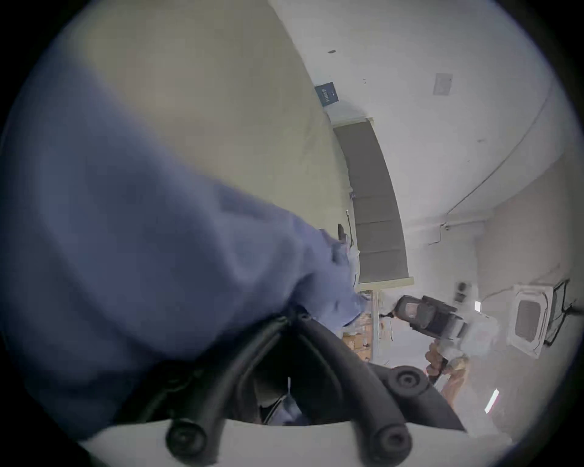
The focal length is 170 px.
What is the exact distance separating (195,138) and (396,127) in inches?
66.46

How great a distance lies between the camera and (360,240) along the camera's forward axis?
0.92m

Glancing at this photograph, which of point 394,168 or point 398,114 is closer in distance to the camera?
point 398,114

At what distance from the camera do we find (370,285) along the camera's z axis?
0.85m

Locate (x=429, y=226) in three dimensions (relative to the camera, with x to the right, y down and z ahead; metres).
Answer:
(4.031, -0.240, 4.024)

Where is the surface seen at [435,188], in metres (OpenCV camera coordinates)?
(2.321, -0.748, 2.096)

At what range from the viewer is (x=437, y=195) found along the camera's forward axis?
2.30m

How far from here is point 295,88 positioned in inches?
11.65

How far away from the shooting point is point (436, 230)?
4012 mm

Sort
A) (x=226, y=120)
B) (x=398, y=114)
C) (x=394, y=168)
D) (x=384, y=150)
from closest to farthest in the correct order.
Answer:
(x=226, y=120) → (x=398, y=114) → (x=384, y=150) → (x=394, y=168)

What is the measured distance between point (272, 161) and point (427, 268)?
18.172 ft

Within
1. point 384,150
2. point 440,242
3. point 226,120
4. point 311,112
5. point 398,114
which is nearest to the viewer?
point 226,120

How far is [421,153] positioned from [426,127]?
0.42 m

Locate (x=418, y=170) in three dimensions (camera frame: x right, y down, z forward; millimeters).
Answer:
(1623, -818, 1725)

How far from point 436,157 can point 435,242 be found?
3794 millimetres

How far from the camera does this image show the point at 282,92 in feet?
0.70

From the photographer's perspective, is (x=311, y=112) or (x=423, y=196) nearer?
(x=311, y=112)

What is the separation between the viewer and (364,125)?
1046mm

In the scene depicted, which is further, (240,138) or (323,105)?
(323,105)

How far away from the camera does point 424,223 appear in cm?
393.3

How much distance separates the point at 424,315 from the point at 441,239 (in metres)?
5.71

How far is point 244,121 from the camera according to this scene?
117 millimetres

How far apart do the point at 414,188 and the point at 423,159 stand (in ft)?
2.56
